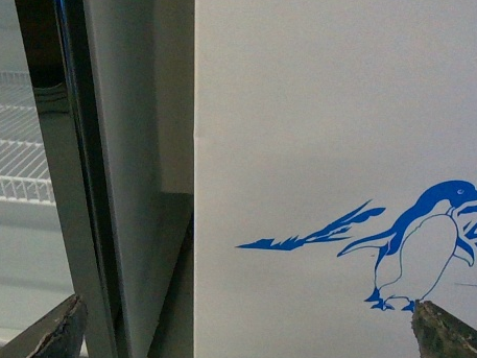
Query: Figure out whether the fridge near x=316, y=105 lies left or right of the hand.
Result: It's right for the fridge near x=316, y=105.
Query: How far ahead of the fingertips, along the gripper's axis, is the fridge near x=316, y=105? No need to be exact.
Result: Around 19 cm to go.
